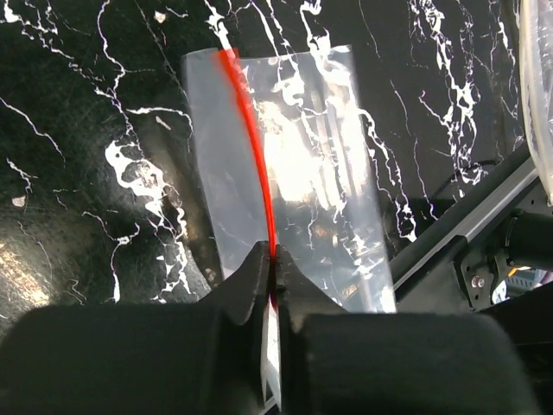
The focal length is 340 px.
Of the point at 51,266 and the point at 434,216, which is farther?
the point at 434,216

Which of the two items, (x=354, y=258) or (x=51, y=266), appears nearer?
(x=51, y=266)

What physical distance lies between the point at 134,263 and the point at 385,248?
21.7 cm

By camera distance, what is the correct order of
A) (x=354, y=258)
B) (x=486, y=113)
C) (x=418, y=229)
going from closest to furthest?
(x=354, y=258) → (x=418, y=229) → (x=486, y=113)

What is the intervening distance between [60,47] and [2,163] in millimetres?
71

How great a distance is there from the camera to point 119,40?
198 millimetres

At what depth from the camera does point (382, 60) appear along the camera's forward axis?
29.4 cm

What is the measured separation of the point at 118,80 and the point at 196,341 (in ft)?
0.668

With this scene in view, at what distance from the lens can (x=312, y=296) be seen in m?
0.089

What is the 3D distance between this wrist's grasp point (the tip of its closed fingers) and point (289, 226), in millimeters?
115

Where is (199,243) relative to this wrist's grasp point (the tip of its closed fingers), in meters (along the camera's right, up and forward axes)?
(-0.052, -0.003, 0.082)

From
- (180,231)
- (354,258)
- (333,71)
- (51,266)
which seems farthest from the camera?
(354,258)

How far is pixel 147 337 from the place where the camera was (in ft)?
0.108

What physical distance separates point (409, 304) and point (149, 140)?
28.1cm

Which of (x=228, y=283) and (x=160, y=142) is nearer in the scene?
(x=228, y=283)

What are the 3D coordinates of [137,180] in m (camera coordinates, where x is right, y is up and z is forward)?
(-0.087, 0.019, 0.210)

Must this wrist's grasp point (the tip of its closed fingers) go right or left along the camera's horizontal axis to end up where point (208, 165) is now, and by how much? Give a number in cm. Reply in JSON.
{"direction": "left", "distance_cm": 4.5}

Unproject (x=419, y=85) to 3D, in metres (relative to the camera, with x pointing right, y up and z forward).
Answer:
(0.134, 0.119, 0.317)

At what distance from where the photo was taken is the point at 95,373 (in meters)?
0.031

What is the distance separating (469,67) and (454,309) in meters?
0.259

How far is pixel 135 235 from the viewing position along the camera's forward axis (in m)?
0.212

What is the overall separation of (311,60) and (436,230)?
8.49 inches

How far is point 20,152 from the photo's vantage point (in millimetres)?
181

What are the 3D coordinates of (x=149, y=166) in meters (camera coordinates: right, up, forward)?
(-0.081, 0.028, 0.213)

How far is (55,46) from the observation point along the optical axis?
0.184 metres

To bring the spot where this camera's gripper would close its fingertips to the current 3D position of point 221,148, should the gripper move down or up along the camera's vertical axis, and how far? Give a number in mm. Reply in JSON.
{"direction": "up", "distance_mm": 63}

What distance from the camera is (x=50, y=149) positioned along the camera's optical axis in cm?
18.7
